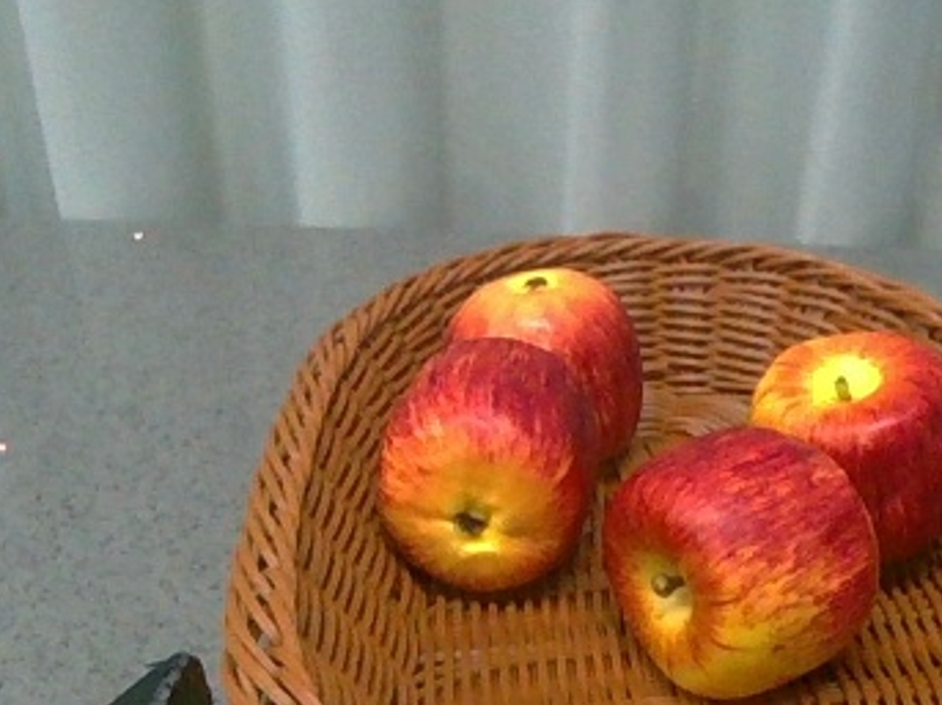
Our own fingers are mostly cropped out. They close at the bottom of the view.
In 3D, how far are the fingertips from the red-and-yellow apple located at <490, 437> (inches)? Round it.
8 in
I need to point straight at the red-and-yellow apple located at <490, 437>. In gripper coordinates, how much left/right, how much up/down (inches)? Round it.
left: 1 in / down: 3 in
